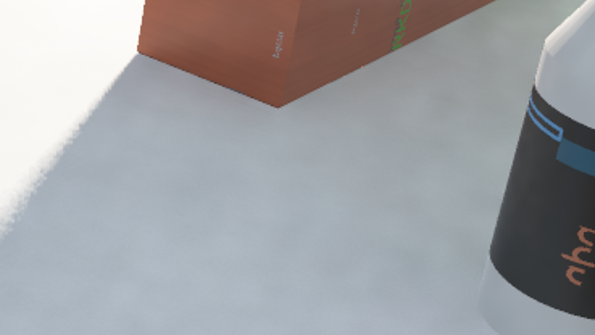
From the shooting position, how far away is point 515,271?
40.4cm

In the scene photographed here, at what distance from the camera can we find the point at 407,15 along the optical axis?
0.592 m

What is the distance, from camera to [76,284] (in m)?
0.397

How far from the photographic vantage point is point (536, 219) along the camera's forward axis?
15.59 inches
